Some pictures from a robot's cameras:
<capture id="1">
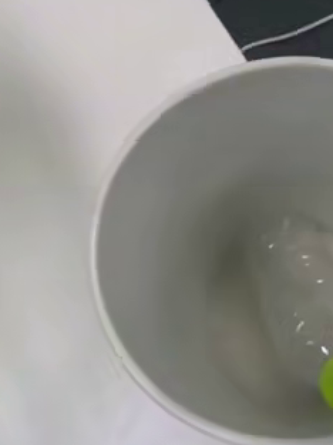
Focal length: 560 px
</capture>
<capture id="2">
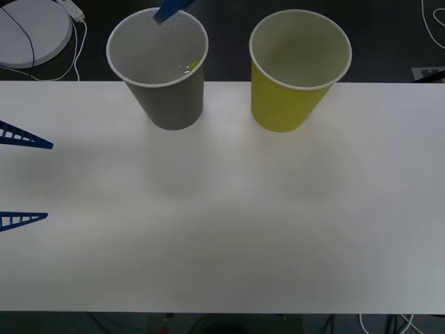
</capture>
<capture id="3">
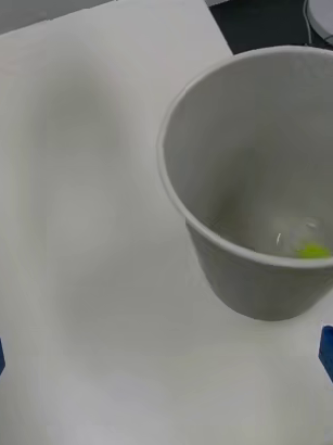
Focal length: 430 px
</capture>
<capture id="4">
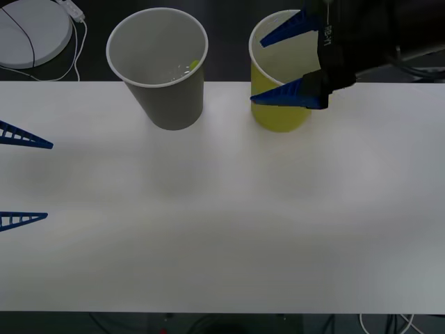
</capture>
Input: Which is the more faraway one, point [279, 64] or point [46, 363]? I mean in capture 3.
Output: point [46, 363]
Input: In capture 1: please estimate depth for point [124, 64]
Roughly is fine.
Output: ~64cm
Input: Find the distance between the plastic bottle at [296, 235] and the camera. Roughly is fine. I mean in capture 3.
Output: ~53cm
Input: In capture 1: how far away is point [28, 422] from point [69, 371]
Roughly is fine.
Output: ~6cm
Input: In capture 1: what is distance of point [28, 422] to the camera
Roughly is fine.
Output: ~52cm
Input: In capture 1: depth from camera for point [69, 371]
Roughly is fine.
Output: ~53cm
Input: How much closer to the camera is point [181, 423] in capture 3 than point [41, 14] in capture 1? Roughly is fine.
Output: 24cm
